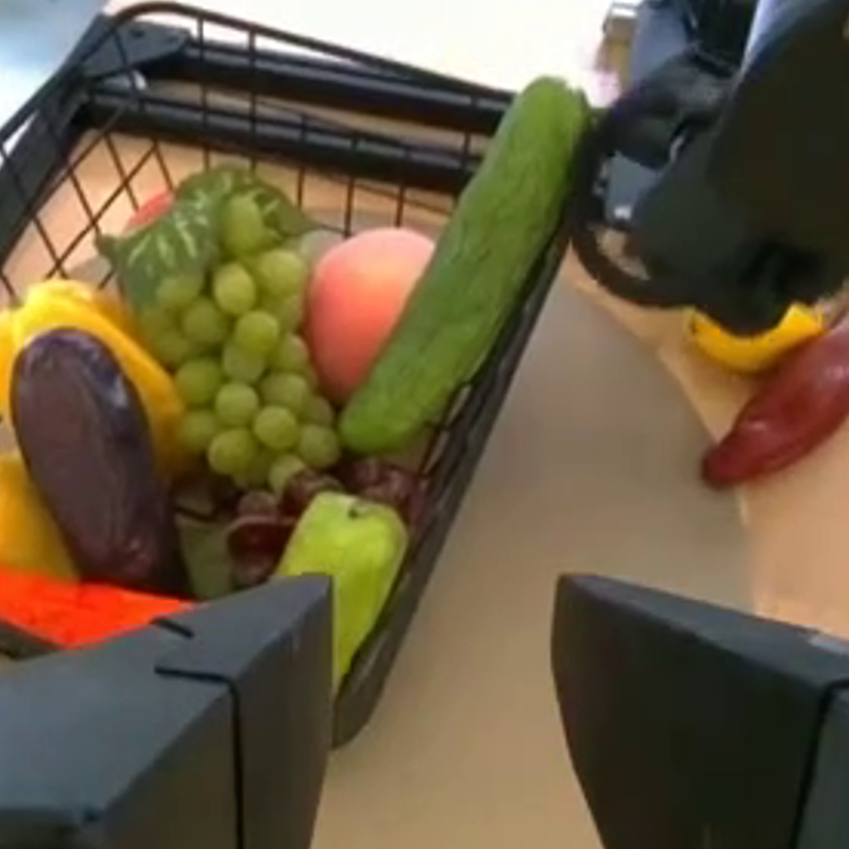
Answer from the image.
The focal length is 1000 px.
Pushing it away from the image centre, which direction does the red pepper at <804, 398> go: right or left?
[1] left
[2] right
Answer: 2
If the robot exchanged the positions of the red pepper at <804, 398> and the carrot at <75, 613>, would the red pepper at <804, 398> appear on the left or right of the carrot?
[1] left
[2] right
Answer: 1
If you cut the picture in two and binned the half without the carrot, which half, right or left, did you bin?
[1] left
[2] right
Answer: 2
